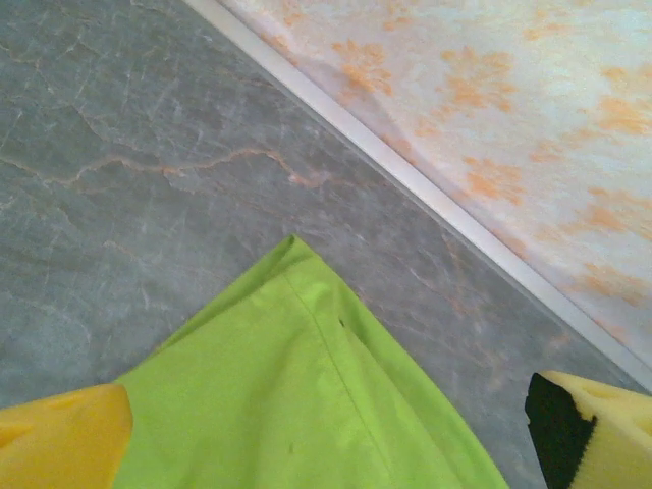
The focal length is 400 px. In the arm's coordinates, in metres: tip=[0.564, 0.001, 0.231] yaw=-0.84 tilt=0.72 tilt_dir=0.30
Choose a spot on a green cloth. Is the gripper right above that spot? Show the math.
Green cloth: pixel (306, 397)
Spot straight below the gripper: (233, 347)
Offset right in the picture ≈ 0.052 m
Offset up in the picture ≈ -0.038 m
Picture right, in the arm's axes = (cos(yaw), sin(yaw)) = (cos(-0.84), sin(-0.84)) = (0.667, -0.745)
Picture up, in the arm's axes = (-sin(yaw), cos(yaw)) = (0.745, 0.667)
Move = offset right × picture right + offset up × picture up = 0.052 × (0.667, -0.745) + (-0.038) × (0.745, 0.667) = (0.006, -0.064) m
Goal = tip + move = (0.564, 0.001) + (0.006, -0.064) = (0.570, -0.063) m
Distance to move = √(0.006² + (-0.064)²) = 0.064 m
Lined up (within 0.02 m)? 0.064 ≥ 0.02, so no
